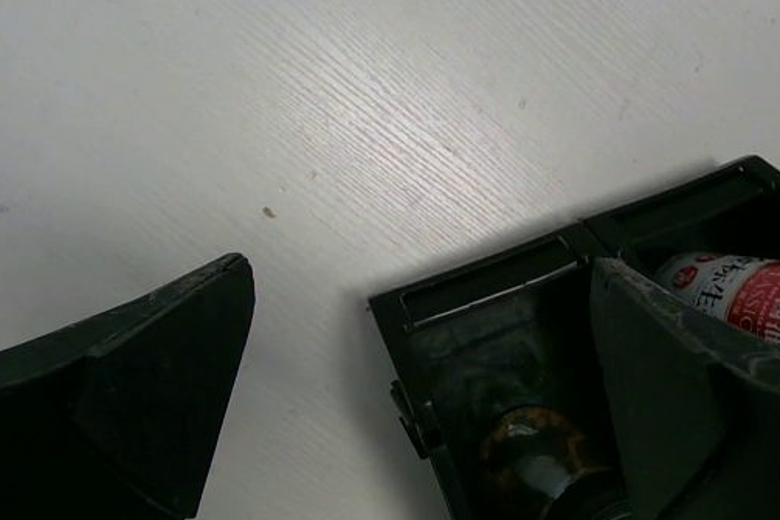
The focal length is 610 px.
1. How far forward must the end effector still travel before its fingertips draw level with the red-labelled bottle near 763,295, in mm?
52 millimeters
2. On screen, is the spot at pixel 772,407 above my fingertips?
No
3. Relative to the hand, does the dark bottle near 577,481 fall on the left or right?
Right
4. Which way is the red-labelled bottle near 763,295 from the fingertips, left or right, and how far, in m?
0.144 meters right
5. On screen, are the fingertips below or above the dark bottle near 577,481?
Above
